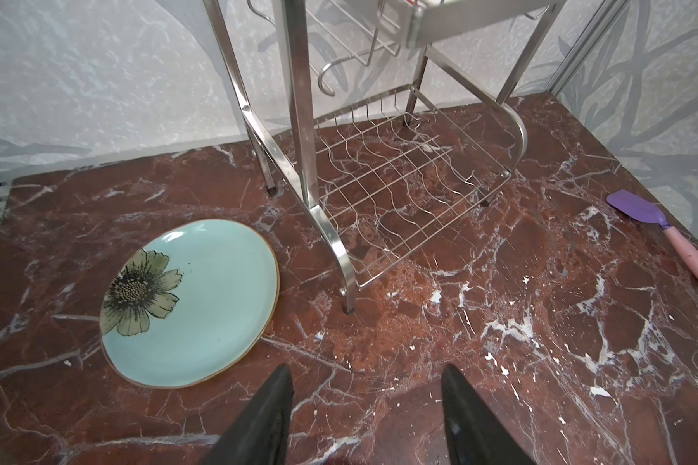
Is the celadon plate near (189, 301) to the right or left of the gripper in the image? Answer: left
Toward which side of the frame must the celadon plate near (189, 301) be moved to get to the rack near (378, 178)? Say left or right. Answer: right
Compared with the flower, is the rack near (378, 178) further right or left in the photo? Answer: right
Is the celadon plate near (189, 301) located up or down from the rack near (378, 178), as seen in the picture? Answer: down
